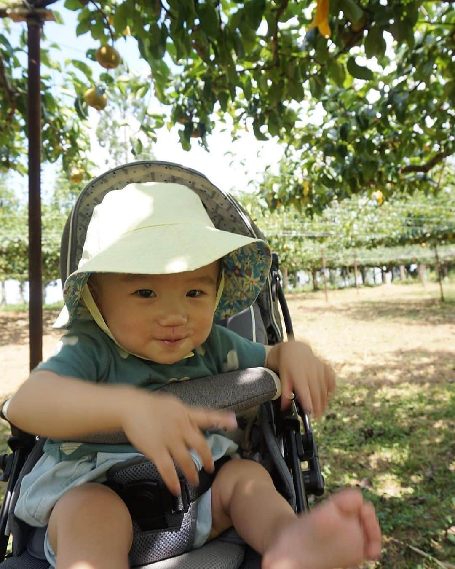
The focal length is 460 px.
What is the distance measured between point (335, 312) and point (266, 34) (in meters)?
12.0

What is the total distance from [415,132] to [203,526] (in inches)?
134

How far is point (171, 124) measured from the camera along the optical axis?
355 cm

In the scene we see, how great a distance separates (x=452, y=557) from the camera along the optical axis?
199 centimetres

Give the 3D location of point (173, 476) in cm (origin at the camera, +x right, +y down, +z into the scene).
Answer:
(-9, 32, 76)

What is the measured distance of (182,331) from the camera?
44.6 inches

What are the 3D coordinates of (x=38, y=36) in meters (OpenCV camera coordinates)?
(-0.83, -1.09, 2.03)

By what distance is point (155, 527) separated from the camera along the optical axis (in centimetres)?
107

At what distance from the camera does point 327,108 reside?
141 inches

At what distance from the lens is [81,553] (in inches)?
33.6

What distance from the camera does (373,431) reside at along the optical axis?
139 inches

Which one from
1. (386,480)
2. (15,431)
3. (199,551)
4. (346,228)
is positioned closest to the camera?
(199,551)

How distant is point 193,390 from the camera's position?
115 centimetres

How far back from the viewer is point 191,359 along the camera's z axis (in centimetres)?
133

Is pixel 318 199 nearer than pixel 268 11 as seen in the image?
No

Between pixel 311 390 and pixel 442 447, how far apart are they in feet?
8.25

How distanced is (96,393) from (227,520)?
49 cm

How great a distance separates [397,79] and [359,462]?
8.55 ft

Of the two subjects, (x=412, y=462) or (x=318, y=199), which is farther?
(x=318, y=199)

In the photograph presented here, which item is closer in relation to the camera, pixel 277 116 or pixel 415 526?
pixel 415 526

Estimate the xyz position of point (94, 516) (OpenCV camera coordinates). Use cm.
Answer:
(-27, 47, 93)

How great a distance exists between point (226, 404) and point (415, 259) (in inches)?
1065

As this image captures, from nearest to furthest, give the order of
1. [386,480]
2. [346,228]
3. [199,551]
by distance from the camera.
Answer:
1. [199,551]
2. [386,480]
3. [346,228]
